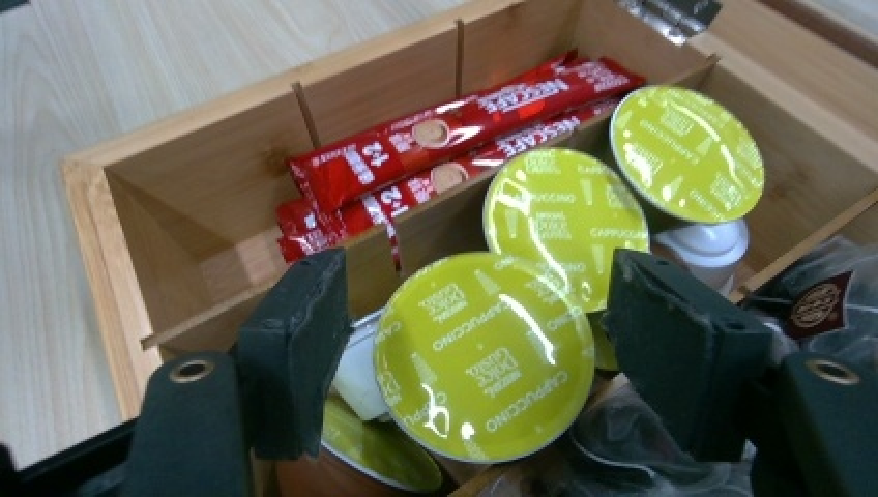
Input: Where, left or right, would the wooden box at [179, 189] be in a left-right mirrored copy of the picture?
[A] right
[B] left
Output: A
Input: Zoomed in at the bottom of this image and scrolling up, which of the lime-green capsule lid at [562, 214] or the glazed lid at [485, 346] comes into view first?
[A] the lime-green capsule lid
[B] the glazed lid
Output: B
Input: If the image is covered over from the bottom upward, is the lime-green capsule lid at [562, 214] hidden before the glazed lid at [485, 346]?
[A] yes
[B] no
Output: B
